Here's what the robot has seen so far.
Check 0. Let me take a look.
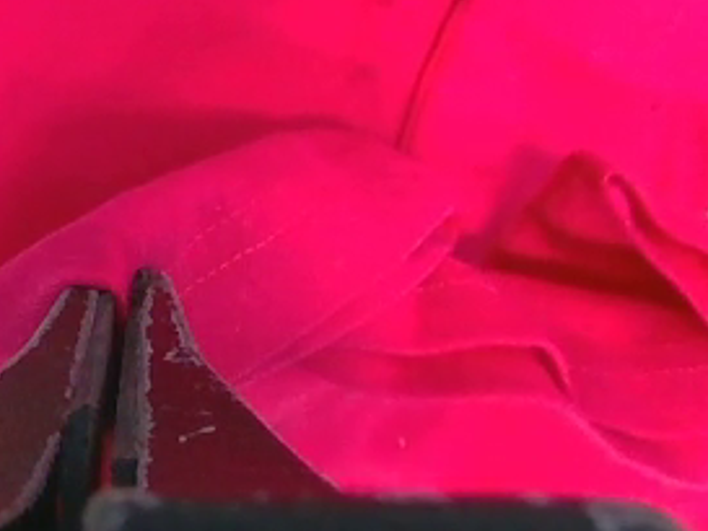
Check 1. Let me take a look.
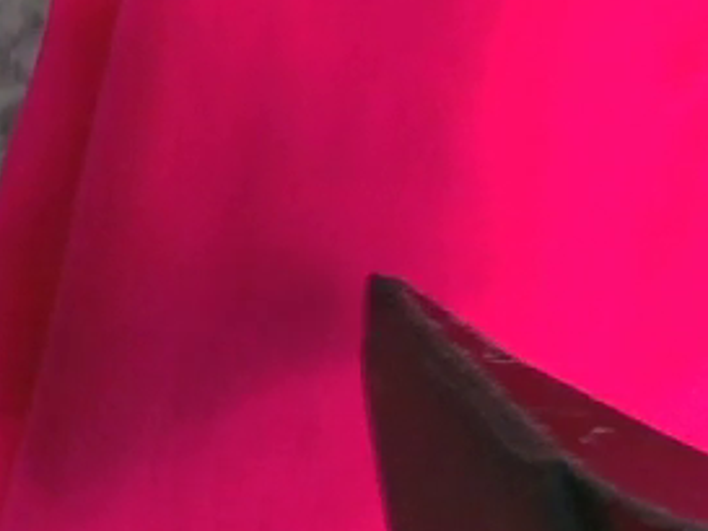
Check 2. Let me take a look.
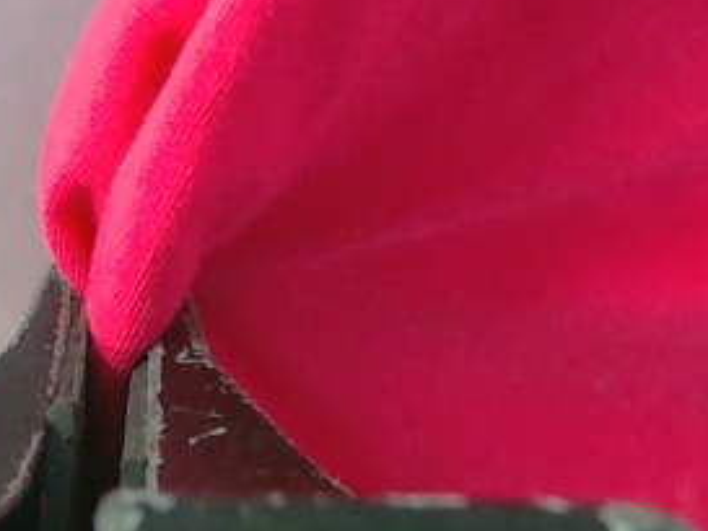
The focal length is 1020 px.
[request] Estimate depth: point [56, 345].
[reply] 108 millimeters
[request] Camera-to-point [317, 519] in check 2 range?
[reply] 34 millimeters
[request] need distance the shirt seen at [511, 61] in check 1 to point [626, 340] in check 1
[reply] 62 millimeters
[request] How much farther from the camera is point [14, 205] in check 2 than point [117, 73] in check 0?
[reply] 143 millimeters
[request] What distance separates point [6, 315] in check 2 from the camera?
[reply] 362 millimeters
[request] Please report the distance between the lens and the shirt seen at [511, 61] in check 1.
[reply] 168 millimeters
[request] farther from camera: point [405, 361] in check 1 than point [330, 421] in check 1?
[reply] No
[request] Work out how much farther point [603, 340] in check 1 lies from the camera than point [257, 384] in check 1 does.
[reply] 35 millimeters
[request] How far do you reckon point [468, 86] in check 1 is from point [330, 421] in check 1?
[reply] 59 millimeters
